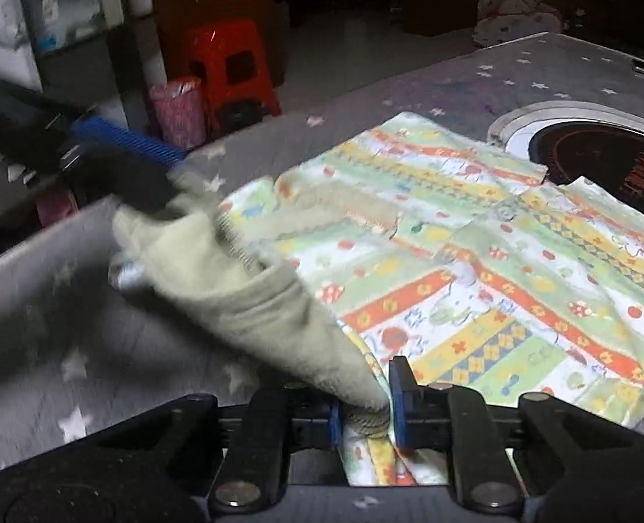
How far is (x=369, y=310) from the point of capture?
0.213 meters

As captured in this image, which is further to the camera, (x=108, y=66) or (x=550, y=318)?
(x=108, y=66)

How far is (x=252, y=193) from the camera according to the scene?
306mm

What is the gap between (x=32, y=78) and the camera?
128.4cm

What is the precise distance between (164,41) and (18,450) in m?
2.101

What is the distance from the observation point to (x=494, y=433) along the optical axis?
71mm

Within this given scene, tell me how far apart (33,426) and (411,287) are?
0.229m

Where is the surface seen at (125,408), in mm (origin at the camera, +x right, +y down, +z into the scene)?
(-105, 77, 206)

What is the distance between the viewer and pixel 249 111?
6.088 feet

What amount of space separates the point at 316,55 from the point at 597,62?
279.1 centimetres

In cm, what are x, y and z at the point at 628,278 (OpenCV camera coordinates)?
(19.4, 1.1, 22.9)

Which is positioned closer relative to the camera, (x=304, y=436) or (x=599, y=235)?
(x=304, y=436)

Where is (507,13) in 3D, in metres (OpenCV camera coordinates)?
(1.430, -1.987, 2.840)

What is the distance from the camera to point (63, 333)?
0.825 feet

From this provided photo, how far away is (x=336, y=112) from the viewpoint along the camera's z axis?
1.523ft

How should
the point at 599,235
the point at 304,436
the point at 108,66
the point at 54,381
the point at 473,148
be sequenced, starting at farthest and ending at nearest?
the point at 108,66, the point at 473,148, the point at 599,235, the point at 54,381, the point at 304,436

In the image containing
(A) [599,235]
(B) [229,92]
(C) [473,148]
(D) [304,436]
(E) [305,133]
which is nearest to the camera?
(D) [304,436]

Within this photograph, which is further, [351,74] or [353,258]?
[351,74]

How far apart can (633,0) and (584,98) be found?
14.841 feet

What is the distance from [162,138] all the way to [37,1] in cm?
85.8

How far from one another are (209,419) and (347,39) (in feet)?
12.580

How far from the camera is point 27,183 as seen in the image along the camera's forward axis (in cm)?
133.2

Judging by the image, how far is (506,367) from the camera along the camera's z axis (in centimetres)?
18.5
